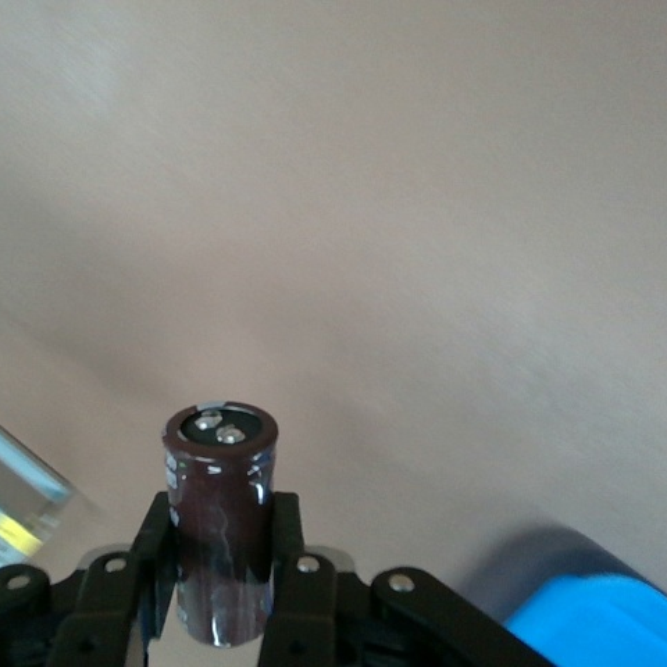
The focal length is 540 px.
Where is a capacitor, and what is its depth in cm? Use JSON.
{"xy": [221, 464], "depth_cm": 13.0}
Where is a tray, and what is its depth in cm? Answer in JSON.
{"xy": [609, 627], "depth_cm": 29.2}
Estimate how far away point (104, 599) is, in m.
0.102
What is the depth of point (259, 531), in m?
0.142
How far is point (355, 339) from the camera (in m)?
0.256
